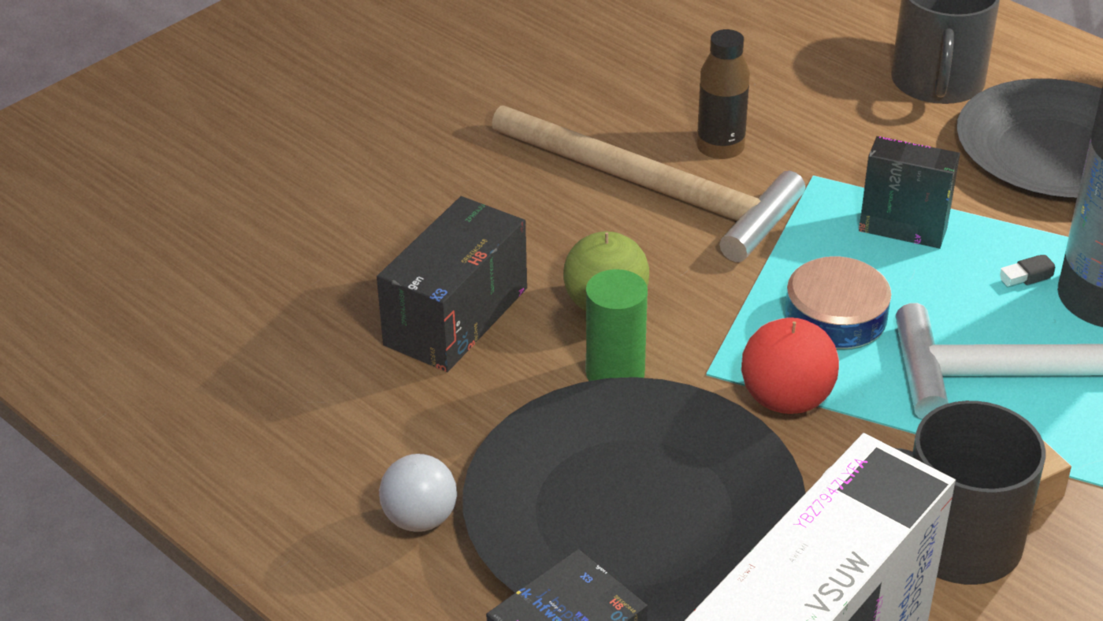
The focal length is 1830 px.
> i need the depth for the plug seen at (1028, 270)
1.54 meters
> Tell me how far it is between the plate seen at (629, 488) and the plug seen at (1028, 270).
0.42 meters
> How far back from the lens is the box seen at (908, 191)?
1.56 meters
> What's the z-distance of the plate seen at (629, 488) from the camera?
1.38 meters
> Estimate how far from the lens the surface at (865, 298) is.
1.49 meters
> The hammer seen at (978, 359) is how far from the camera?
1.45 meters
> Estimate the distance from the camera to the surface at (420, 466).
1.32 meters
